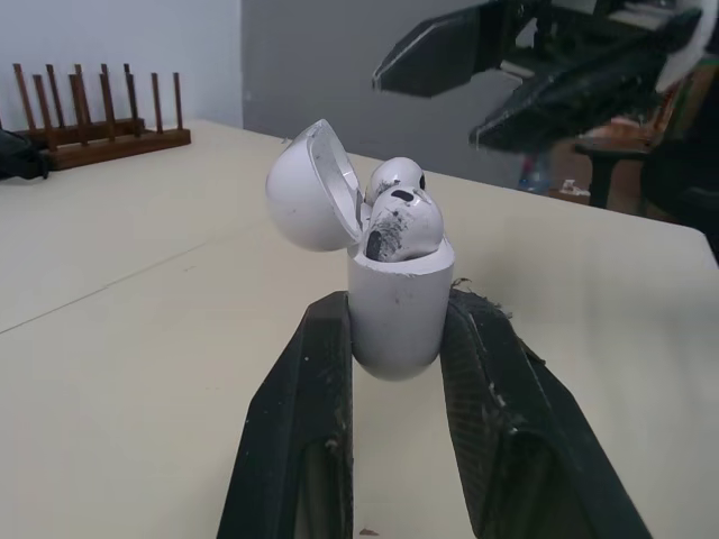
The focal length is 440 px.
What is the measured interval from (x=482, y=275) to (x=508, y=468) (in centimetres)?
28.1

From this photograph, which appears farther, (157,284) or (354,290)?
(157,284)

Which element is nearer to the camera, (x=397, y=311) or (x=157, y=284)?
(x=397, y=311)

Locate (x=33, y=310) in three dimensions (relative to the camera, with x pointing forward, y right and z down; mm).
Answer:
(258, -194, 24)

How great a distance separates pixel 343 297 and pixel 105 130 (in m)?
0.658

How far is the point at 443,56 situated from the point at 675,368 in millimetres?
226

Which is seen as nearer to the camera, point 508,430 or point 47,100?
point 508,430

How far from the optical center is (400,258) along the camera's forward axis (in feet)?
0.261

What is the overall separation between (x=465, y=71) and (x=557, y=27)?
0.041 m

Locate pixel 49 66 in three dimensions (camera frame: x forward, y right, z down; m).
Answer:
(0.553, -0.395, -0.258)

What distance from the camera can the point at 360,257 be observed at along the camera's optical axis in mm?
80

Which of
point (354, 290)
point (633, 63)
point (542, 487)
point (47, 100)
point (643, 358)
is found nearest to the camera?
point (542, 487)

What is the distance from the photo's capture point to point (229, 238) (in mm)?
367

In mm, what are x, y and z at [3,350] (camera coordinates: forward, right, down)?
(225, -185, 42)

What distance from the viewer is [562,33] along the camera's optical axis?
18.0 cm

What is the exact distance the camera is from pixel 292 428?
0.062 meters

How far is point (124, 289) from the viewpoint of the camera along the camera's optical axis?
289mm

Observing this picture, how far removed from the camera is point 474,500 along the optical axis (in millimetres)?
70

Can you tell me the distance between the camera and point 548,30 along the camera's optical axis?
0.183 m

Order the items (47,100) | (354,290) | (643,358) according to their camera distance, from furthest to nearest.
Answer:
(47,100), (643,358), (354,290)

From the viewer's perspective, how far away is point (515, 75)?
0.193 meters

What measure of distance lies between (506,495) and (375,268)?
0.040m

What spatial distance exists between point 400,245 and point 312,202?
17 mm
